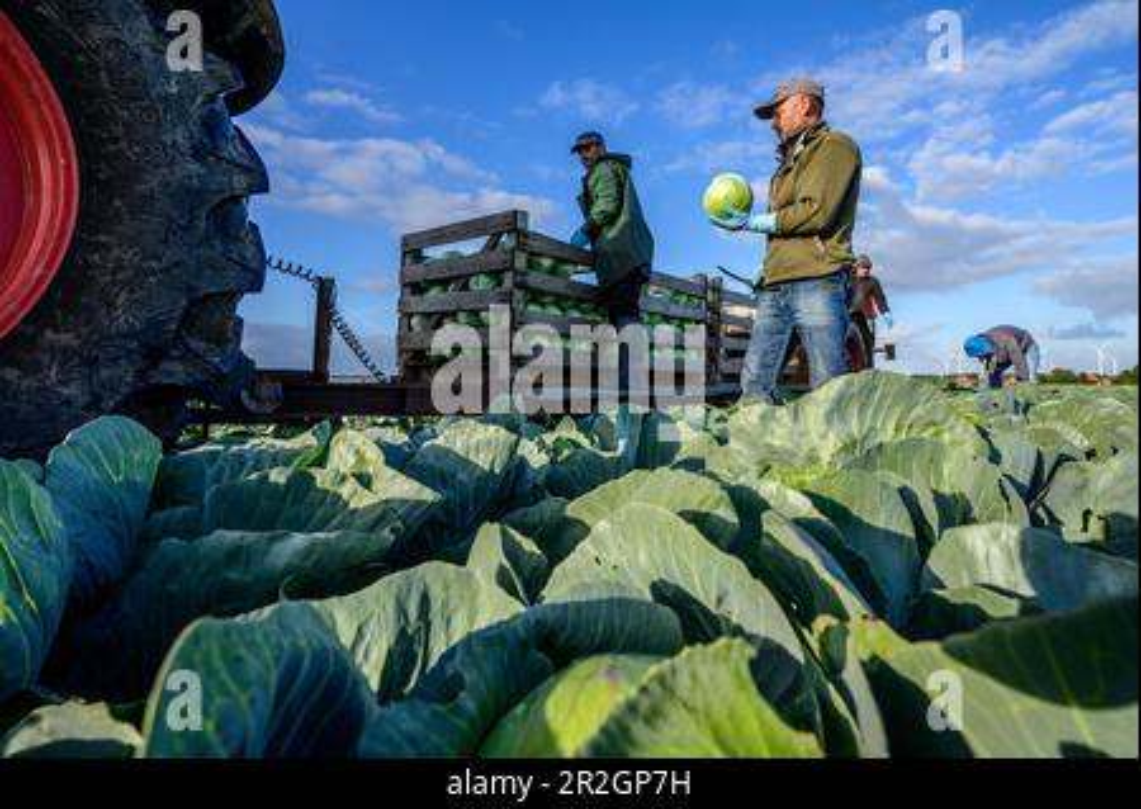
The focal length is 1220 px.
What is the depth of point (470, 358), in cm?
538.9
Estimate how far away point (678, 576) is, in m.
1.956
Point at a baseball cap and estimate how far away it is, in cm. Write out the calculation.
Position in the image: (787, 95)
Opposite edges: (754, 112), (822, 84)
Size in pixels = sqrt((822 - 754)^2 + (112 - 84)^2) = 74 px
Real size ≈ 28.6 cm
Depth = focal length * real size / size in pixels = 1220 * 28.6 / 74 = 471.5 cm
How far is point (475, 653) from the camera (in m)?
1.874
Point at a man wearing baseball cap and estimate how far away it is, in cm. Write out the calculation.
Position in the image: (802, 242)
Opposite edges: (777, 399), (810, 79)
Size in pixels = sqrt((810 - 777)^2 + (399 - 79)^2) = 322 px
Real size ≈ 120.1 cm
Depth = focal length * real size / size in pixels = 1220 * 120.1 / 322 = 455.0 cm
